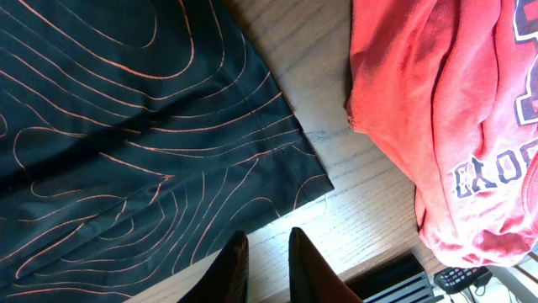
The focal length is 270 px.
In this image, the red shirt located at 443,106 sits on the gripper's right.
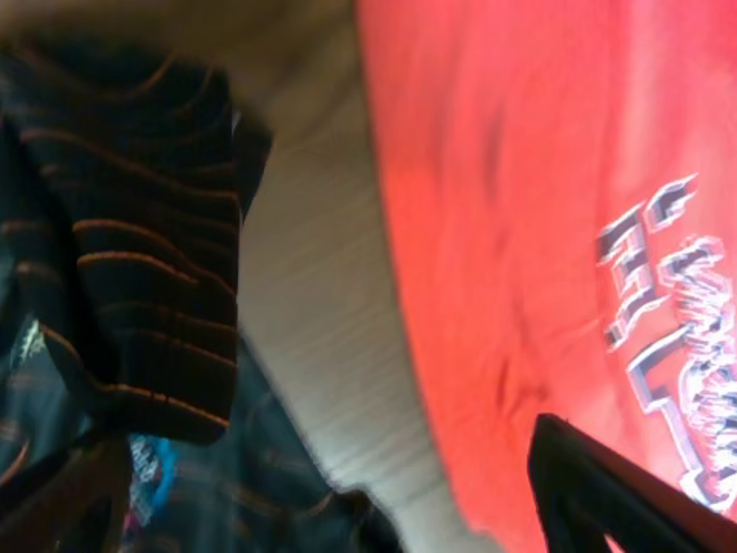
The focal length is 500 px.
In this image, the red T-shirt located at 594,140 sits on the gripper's right.
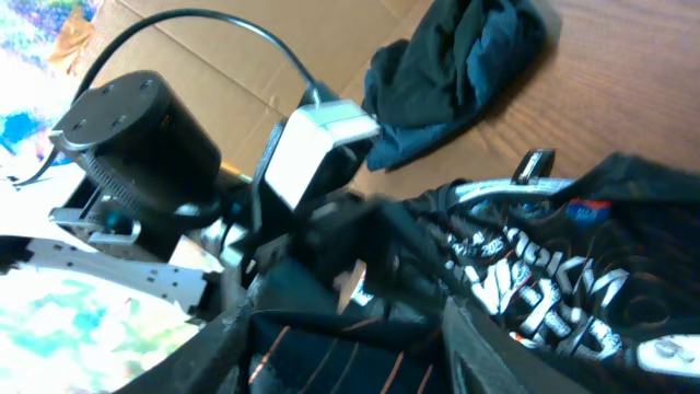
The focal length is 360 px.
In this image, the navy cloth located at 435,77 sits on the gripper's right.
